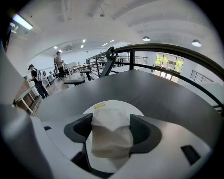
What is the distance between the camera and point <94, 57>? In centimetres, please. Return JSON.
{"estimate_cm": 157.0}
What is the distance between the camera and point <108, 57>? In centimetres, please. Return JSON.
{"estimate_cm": 60.4}
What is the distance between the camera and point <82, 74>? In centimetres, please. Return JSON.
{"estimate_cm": 337.6}
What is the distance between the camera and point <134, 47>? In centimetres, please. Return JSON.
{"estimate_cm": 43.4}
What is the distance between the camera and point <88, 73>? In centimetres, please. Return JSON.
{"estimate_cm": 100.4}
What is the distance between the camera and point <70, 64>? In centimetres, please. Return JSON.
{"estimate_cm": 246.3}
